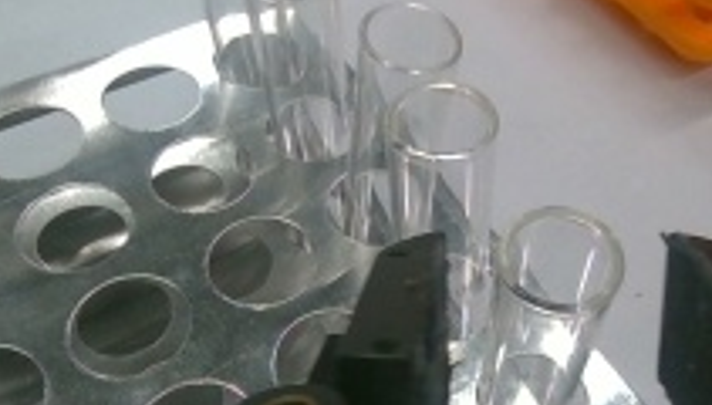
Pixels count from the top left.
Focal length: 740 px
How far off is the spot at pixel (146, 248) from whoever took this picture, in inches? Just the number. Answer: 5.2
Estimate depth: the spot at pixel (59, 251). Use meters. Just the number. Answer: 0.134
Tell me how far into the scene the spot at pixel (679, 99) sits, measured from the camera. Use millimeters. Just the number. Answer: 261
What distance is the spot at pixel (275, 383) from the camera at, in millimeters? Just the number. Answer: 116
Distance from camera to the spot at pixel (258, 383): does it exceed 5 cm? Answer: yep
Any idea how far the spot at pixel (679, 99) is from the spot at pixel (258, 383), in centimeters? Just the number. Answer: 20.9
